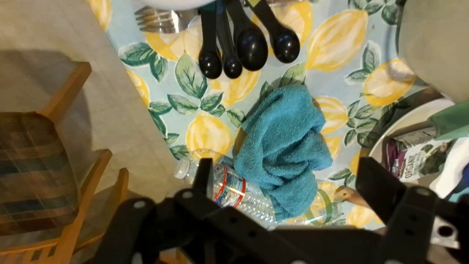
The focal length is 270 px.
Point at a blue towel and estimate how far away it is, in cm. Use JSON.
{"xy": [284, 151], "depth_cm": 39.0}
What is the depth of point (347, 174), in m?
0.493
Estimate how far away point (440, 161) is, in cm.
44.6
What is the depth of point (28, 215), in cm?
82.3
